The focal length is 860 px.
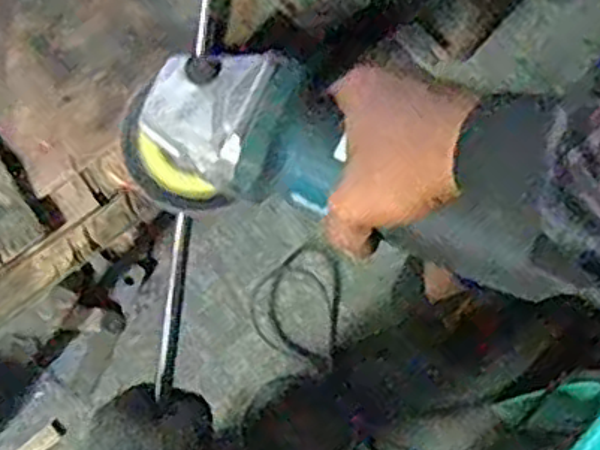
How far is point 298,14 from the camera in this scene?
580mm

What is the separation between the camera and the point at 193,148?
46.1 cm

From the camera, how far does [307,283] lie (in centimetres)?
91.0

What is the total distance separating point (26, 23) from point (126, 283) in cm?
38.5

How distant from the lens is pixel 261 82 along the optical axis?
0.449 m

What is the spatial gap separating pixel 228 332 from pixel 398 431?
0.202 m

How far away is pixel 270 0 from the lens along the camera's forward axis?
0.581m

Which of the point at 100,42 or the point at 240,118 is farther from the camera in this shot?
the point at 100,42

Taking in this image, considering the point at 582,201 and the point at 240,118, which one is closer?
the point at 582,201

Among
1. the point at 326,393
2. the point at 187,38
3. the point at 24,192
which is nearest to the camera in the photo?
the point at 24,192

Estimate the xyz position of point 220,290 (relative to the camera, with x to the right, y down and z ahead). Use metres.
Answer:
(-0.084, 0.070, 0.900)

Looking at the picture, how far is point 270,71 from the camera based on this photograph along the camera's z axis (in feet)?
1.484

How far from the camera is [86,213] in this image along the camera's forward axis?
0.518 meters

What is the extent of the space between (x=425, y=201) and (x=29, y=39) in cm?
29.6

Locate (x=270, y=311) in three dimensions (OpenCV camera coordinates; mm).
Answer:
(-32, 92, 898)

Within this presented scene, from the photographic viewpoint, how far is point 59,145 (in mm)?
527

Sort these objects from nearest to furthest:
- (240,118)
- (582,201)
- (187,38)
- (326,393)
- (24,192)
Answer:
(582,201) < (240,118) < (24,192) < (187,38) < (326,393)

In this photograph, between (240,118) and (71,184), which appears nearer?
(240,118)

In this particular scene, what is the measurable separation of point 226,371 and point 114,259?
0.548 feet

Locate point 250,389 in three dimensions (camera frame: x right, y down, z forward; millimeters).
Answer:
(-52, 172, 881)

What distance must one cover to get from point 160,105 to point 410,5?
21.0 cm

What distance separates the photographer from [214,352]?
885 mm

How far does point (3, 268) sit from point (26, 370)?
1.251 feet
